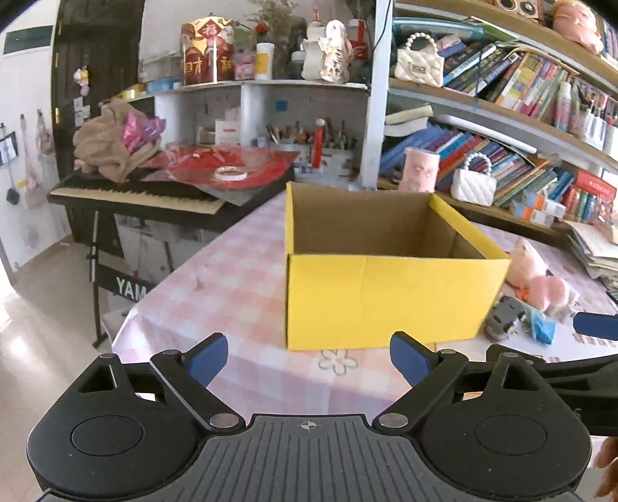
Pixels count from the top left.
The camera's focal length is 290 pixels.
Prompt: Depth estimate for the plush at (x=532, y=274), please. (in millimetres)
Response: 380

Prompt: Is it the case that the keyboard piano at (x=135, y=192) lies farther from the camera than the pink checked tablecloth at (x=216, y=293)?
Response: Yep.

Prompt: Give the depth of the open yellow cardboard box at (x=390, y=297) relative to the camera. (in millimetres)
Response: 263

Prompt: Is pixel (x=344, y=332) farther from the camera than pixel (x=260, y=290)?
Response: Nope.

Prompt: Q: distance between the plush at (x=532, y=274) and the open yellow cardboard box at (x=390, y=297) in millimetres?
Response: 322

